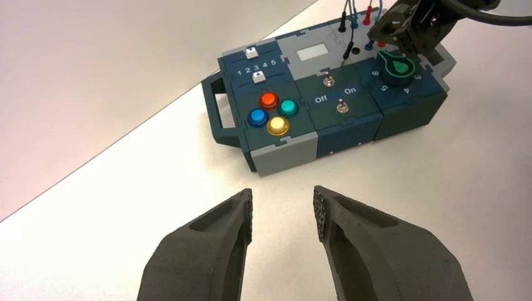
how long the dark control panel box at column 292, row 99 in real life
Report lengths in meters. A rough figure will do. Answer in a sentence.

The longest measurement of the dark control panel box at column 292, row 99 is around 0.39m.

